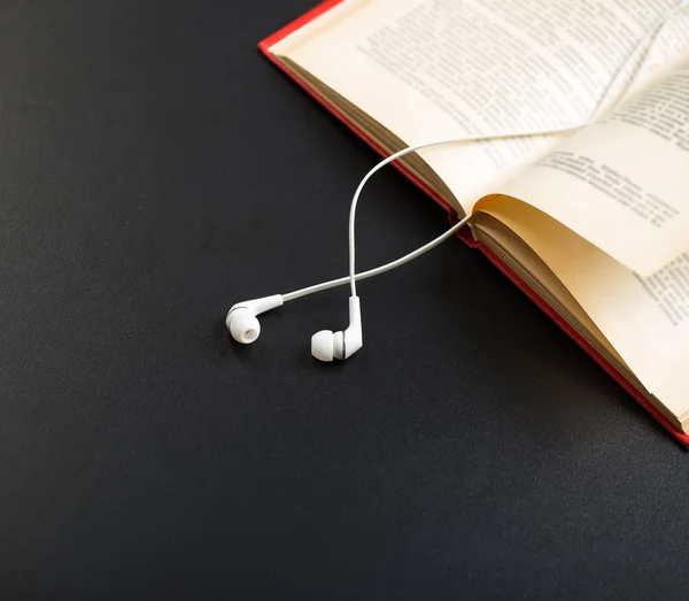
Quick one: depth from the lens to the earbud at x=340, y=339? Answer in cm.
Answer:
49.2 cm
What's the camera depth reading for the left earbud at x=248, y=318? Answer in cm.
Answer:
49.4 cm
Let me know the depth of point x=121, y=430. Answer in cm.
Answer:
48.0 cm
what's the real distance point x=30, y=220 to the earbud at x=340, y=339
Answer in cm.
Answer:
15.1 cm
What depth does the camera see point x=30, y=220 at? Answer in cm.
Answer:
53.6 cm
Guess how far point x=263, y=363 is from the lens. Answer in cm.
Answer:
49.8 cm
